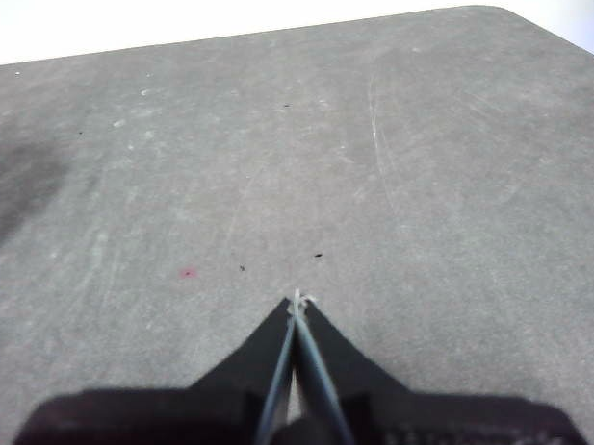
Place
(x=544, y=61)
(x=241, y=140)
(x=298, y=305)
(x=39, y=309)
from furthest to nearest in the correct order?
(x=544, y=61)
(x=241, y=140)
(x=39, y=309)
(x=298, y=305)

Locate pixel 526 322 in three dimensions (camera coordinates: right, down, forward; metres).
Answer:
(0.127, 0.055, 0.240)

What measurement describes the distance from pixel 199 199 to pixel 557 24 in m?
0.656

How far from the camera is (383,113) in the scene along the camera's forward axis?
1.455 feet

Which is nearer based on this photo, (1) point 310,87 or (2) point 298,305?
(2) point 298,305

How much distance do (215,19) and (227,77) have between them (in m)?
0.176

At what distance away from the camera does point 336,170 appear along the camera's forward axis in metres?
0.372

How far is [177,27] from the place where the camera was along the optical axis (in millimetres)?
674

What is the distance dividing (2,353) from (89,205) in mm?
141

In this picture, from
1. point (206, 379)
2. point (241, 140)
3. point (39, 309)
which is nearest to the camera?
point (206, 379)

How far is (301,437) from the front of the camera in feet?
0.282

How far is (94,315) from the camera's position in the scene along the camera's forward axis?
0.270 meters

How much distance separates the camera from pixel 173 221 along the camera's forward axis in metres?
0.335

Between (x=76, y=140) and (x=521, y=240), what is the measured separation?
423 mm

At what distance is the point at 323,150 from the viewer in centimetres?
39.9

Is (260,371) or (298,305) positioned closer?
(260,371)

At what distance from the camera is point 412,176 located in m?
0.356

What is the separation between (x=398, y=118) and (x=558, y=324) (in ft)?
0.843

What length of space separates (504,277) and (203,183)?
0.799 feet

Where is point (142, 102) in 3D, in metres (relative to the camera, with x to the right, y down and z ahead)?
(-0.182, -0.142, 0.516)

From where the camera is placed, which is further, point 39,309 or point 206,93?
point 206,93

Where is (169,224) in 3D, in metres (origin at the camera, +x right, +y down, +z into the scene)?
(-0.097, 0.001, 0.333)

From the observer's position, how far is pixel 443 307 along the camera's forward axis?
0.252 meters
